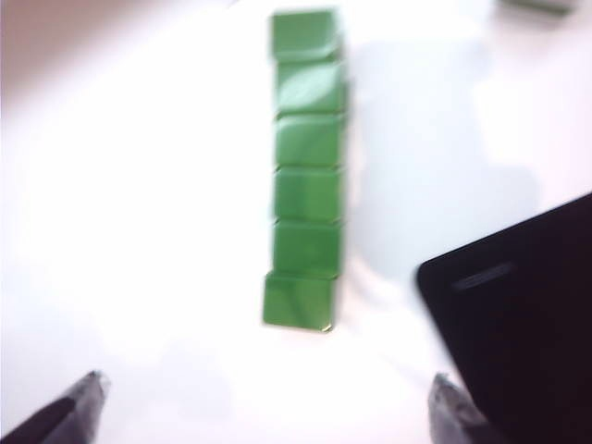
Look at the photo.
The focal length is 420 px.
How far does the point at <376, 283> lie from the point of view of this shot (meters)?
About 0.285 meters

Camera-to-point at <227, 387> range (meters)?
About 0.303 meters

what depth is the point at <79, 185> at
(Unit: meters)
About 0.333 meters

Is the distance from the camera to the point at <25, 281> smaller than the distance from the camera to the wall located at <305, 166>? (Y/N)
N

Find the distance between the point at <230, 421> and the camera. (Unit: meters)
About 0.301 meters

